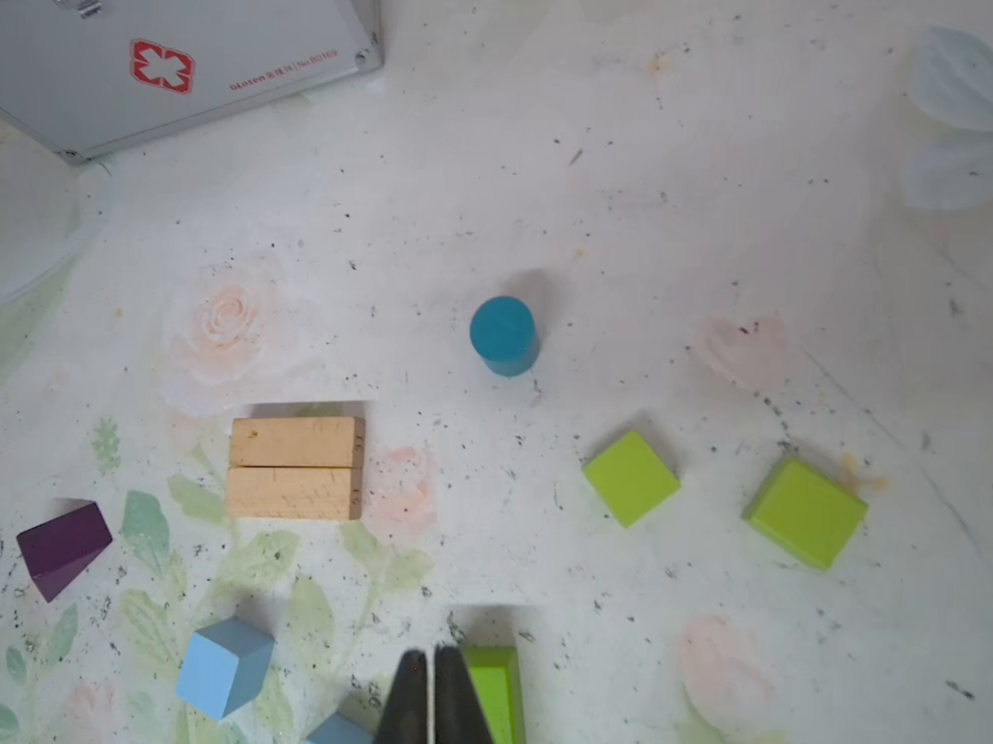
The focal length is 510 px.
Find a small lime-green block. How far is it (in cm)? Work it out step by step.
Pixel: (805, 512)
Edges: (782, 547), (829, 478)
Size in the image = sqrt((829 - 782)^2 + (547 - 478)^2) = 83 px
True size: about 3.1 cm
Depth = focal length * true size / size in the image = 510 * 3.1 / 83 = 19.0 cm
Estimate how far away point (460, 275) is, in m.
0.28
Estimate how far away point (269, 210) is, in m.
0.33
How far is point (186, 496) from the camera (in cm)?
30.5
